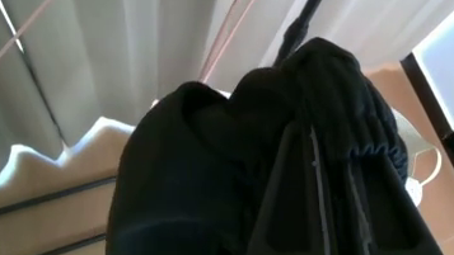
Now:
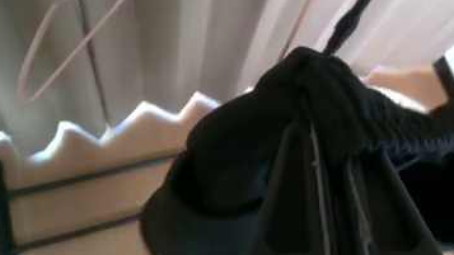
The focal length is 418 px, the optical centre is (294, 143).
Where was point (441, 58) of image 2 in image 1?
[409, 56]
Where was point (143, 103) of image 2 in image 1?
[101, 118]
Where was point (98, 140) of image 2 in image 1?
[55, 160]
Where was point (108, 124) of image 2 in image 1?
[65, 143]
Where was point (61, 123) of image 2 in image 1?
[14, 147]
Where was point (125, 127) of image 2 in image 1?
[84, 144]
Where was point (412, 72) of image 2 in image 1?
[381, 71]
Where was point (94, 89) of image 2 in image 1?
[42, 108]
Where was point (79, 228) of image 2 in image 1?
[38, 253]
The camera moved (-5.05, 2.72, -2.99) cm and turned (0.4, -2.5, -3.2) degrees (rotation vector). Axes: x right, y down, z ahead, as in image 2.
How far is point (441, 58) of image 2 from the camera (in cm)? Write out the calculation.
Match in image 1: (409, 56)
Lens distortion: small
With the camera's turn undone = (409, 56) rotated by (-0.4, 2.5, 3.2) degrees = (433, 65)
Disparity in x = 433 - 441 = -8 px, too small to triangulate
Depth by eye ~ 183.2 cm
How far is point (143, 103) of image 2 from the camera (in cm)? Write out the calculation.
Match in image 1: (101, 118)
Lens distortion: small
With the camera's turn undone = (101, 118) rotated by (-0.4, 2.5, 3.2) degrees = (124, 111)
Disparity in x = 124 - 143 = -19 px
Pixels from centre = 124 - 294 = -170 px
Depth = (focal length * move right - pixels from centre * move ahead) / disparity = (418 * (-5.05) - (-170) * (-2.99)) / (-19) = (-2110.9 - 508.3) / (-19) = -2619.2 / (-19) = 137.9 cm
